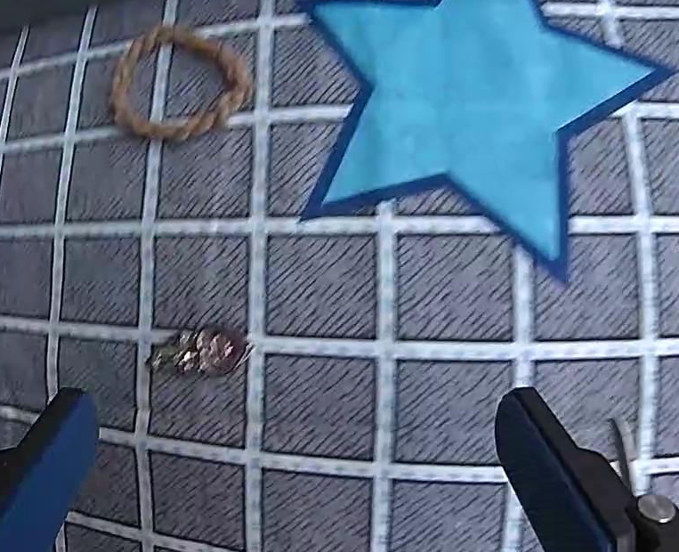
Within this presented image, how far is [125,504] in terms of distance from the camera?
0.614 feet

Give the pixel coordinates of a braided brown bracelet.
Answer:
(180, 82)

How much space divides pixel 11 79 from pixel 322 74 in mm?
158

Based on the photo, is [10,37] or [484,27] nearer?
[484,27]

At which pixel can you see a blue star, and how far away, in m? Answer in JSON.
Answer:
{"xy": [470, 95], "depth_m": 0.176}

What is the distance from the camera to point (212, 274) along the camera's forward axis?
0.618 ft

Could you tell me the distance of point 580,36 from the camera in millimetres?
170

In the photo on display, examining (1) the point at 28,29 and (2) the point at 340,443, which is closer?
(2) the point at 340,443

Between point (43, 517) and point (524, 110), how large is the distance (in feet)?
0.582

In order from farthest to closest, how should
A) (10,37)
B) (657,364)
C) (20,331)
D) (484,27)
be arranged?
(10,37) → (20,331) → (484,27) → (657,364)

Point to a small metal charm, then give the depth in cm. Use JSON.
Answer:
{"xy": [203, 352], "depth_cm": 18.3}

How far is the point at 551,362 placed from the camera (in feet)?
0.536

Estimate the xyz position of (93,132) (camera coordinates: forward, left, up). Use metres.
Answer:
(0.205, 0.101, 0.059)

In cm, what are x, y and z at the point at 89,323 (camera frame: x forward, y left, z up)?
(19.7, 9.6, -1.9)

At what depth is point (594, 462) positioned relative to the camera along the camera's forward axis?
0.084m

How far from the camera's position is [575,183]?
0.167m

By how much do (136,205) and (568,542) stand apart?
180 millimetres

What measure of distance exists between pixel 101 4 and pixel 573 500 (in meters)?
0.254

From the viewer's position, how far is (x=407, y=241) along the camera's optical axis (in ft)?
0.579

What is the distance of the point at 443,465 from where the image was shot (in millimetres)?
167
